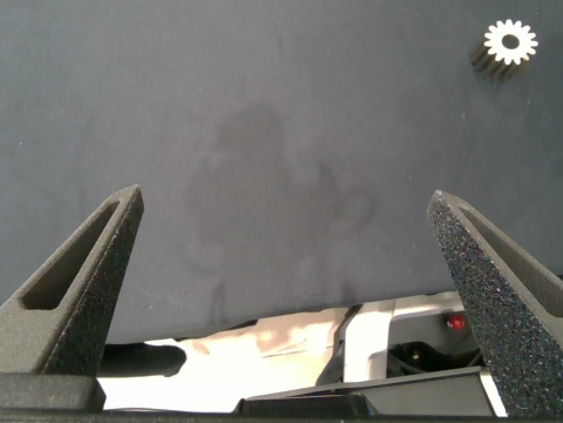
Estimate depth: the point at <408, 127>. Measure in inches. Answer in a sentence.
The point at <408, 127> is at a depth of 13.5 in.

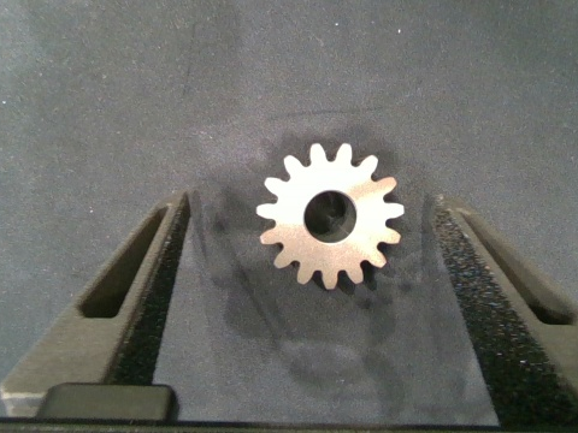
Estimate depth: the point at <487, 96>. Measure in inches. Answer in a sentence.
The point at <487, 96> is at a depth of 5.3 in.

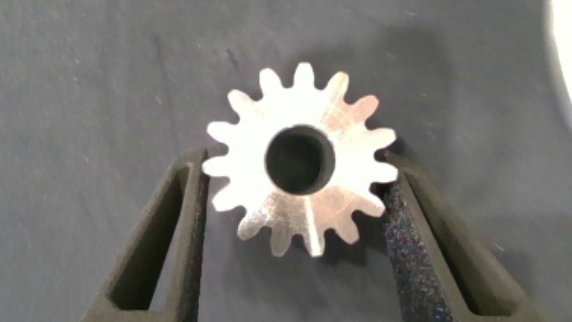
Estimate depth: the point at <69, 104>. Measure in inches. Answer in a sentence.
The point at <69, 104> is at a depth of 5.4 in.

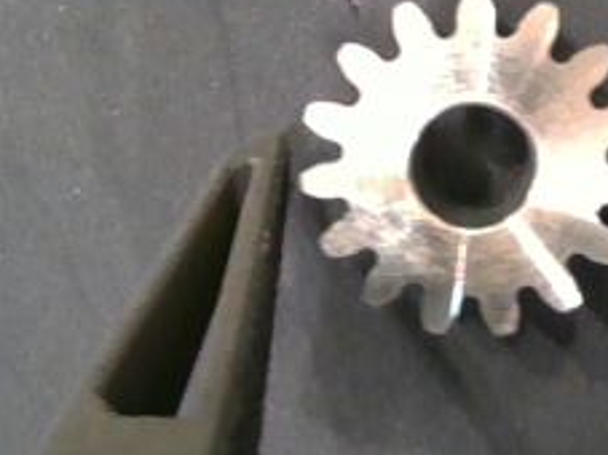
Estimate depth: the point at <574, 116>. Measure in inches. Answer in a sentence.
The point at <574, 116> is at a depth of 4.2 in.

